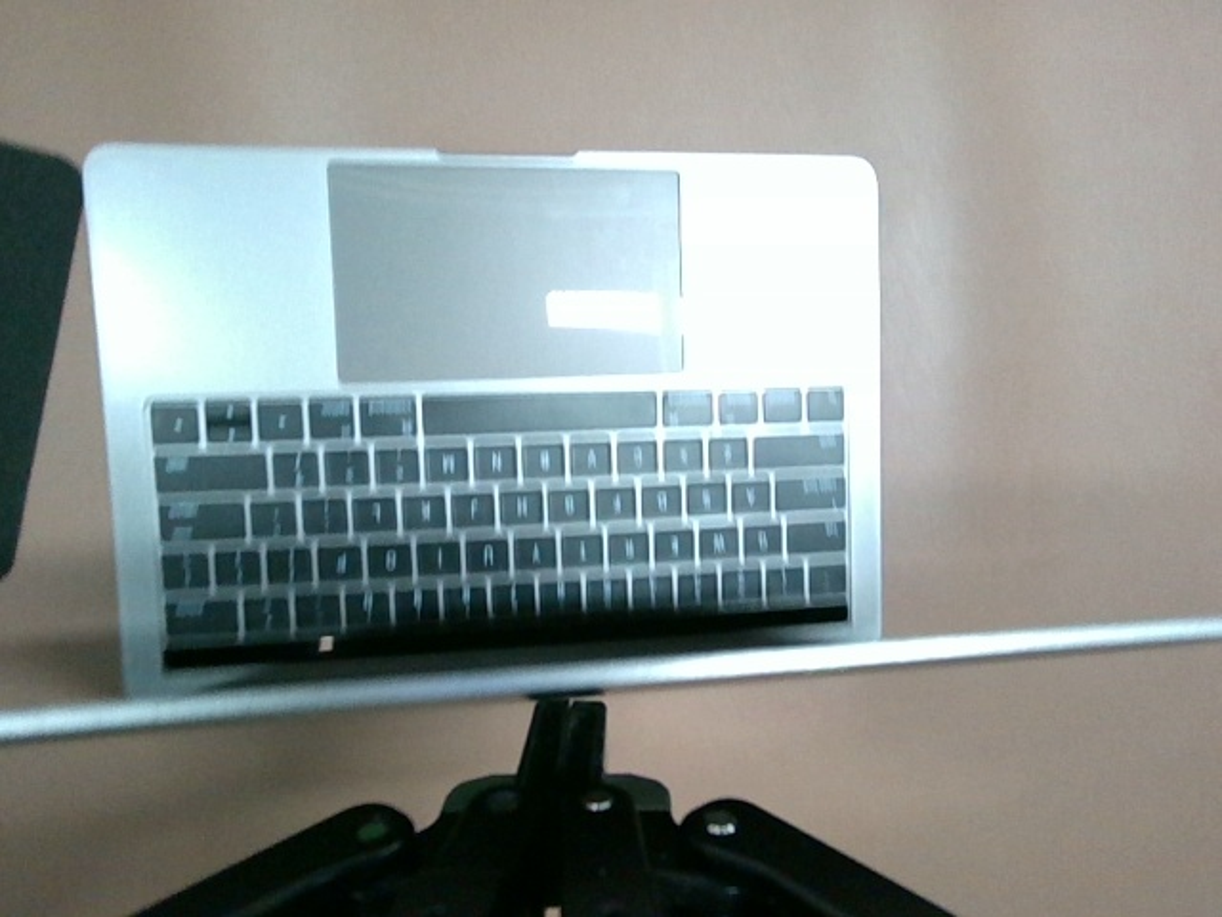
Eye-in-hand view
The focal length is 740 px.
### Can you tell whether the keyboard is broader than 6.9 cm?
Yes

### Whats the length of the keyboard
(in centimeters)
Roughly 27.0 cm

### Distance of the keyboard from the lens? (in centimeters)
Roughly 28.8 cm

